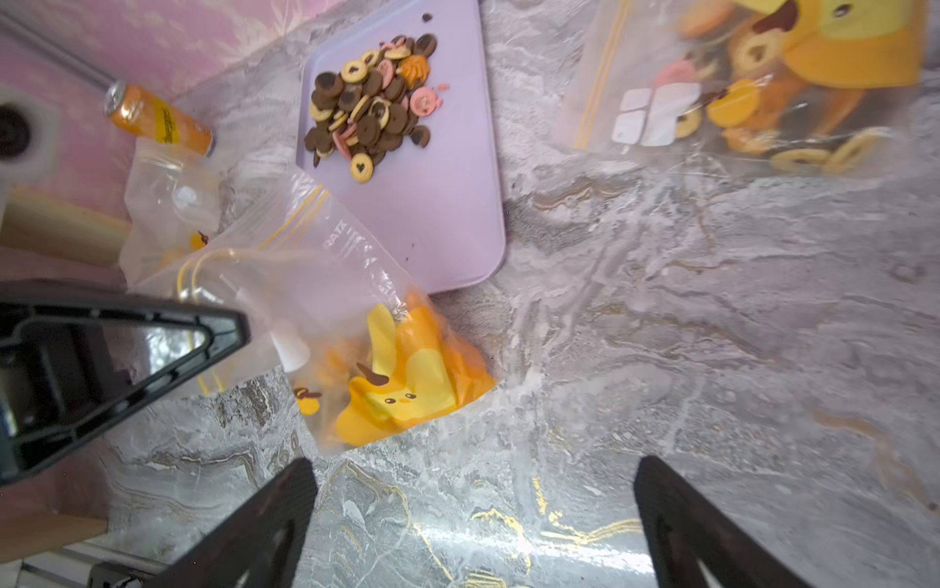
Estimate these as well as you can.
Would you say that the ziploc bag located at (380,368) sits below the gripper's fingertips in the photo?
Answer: No.
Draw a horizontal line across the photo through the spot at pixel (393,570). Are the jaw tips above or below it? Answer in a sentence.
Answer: In the photo, the jaw tips are above the spot at pixel (393,570).
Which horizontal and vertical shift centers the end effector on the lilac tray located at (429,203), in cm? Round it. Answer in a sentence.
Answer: For the TCP to aim directly at the lilac tray, the required in-plane correction is 5cm to the left and 1cm up.
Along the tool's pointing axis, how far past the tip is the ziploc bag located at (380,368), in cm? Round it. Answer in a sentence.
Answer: Moving straight along its axis, the tool tip reaches the level of the ziploc bag located at (380,368) after 10cm.
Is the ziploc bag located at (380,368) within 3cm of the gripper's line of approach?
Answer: No.
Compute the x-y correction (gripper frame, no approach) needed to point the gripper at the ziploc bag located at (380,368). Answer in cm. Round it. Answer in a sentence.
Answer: The sideways and vertical offset from the gripper's axis to the ziploc bag located at (380,368) is 6cm to the left and 5cm down.
